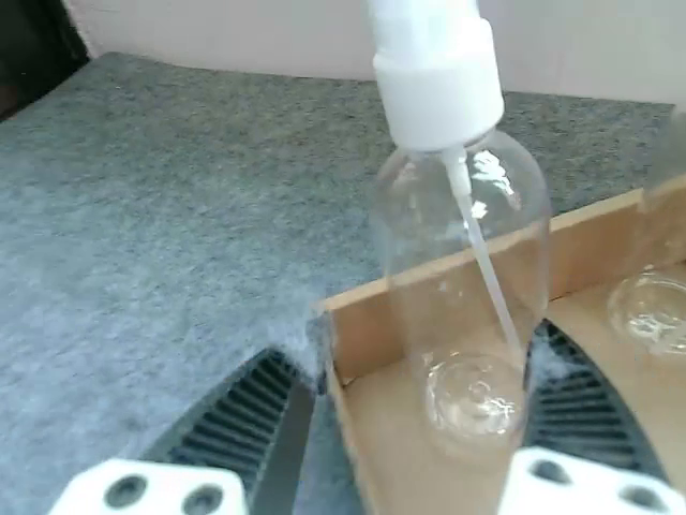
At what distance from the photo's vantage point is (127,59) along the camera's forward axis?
0.391m

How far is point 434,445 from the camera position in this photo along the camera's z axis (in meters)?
0.157

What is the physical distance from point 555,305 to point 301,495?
115mm

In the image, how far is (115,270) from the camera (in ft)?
0.771

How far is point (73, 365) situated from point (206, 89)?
0.712ft

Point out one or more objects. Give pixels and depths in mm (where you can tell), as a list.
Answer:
- box (359, 321): 154 mm
- clear bottle (460, 268)

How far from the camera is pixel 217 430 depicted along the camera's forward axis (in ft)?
0.296

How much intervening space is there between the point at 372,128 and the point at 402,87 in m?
0.192

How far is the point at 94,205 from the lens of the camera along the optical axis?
0.272m

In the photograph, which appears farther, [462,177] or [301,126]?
[301,126]

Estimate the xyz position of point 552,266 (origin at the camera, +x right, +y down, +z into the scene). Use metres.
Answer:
(0.074, 0.003, 0.172)

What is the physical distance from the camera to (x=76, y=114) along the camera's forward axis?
1.137 ft

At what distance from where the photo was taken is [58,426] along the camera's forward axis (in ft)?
0.601

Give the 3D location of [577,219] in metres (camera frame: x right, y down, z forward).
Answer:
(0.077, -0.012, 0.160)

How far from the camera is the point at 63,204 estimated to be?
0.276m

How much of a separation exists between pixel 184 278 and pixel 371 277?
87 millimetres

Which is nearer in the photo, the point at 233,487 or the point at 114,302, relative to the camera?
the point at 233,487

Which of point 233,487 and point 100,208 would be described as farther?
point 100,208
